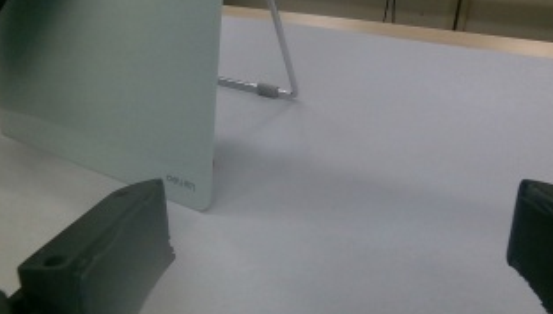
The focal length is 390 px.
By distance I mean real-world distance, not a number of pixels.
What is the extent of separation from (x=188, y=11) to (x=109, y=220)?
0.153 meters

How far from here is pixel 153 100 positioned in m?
0.228

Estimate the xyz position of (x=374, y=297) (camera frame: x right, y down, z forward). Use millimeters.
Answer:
(46, 65, 173)

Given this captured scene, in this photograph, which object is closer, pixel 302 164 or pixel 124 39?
pixel 124 39

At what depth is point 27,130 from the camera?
302 millimetres

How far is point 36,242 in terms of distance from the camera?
22.1 centimetres

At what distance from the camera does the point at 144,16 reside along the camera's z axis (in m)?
0.217

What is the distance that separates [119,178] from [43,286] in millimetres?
209

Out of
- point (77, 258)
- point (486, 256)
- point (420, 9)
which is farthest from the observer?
point (420, 9)

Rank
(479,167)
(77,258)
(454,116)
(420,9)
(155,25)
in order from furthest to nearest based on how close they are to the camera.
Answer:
(420,9)
(454,116)
(479,167)
(155,25)
(77,258)

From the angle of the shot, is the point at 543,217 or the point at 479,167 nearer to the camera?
the point at 543,217

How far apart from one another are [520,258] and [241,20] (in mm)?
479

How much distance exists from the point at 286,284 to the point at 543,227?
0.125 metres

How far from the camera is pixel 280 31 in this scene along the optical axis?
295mm

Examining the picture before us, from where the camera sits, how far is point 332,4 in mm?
1457

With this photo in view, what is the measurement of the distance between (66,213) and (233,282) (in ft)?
0.396

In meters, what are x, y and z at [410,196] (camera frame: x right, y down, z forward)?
(0.080, 0.023, 0.225)

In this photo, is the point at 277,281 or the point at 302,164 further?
the point at 302,164

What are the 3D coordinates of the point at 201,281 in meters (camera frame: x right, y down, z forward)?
(-0.036, 0.061, 0.189)

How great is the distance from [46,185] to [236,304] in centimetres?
16.6

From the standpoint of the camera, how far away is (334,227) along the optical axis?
0.210 m

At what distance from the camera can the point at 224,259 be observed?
7.82 inches

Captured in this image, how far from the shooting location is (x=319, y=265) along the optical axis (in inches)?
7.50
